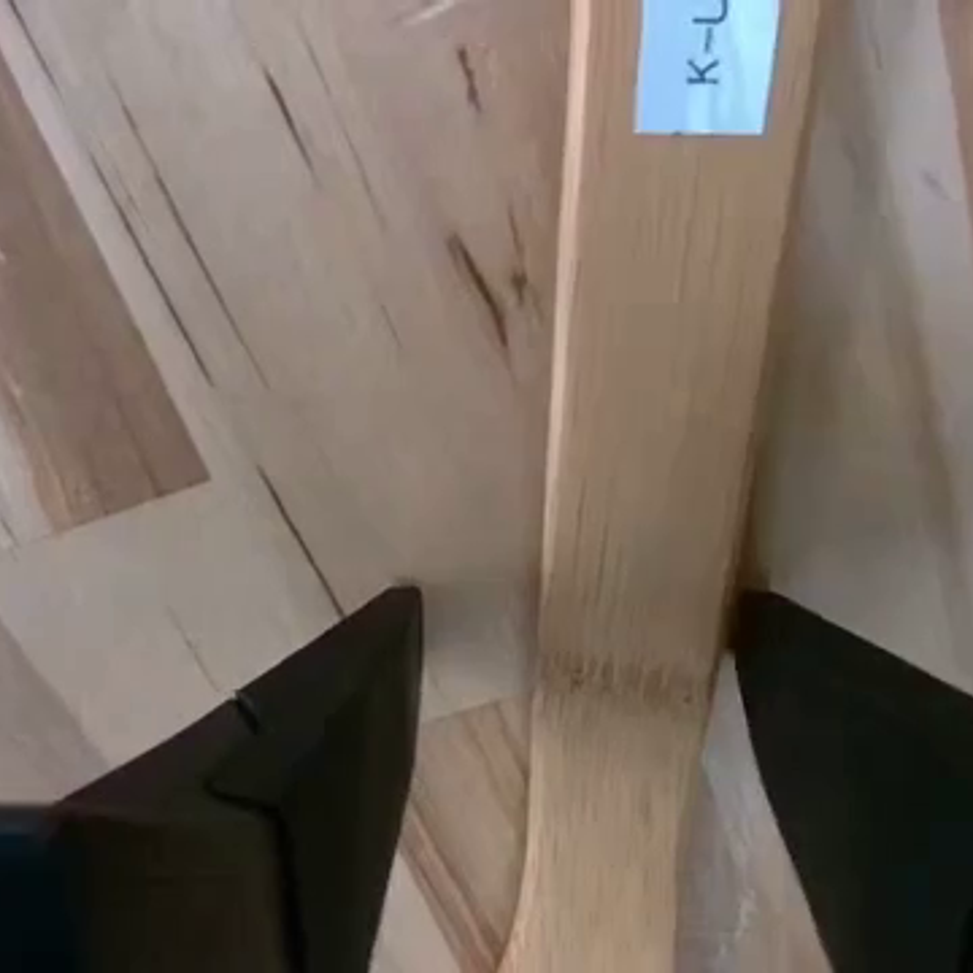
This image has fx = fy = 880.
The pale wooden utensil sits 0.027 meters from the gripper's fingertips.
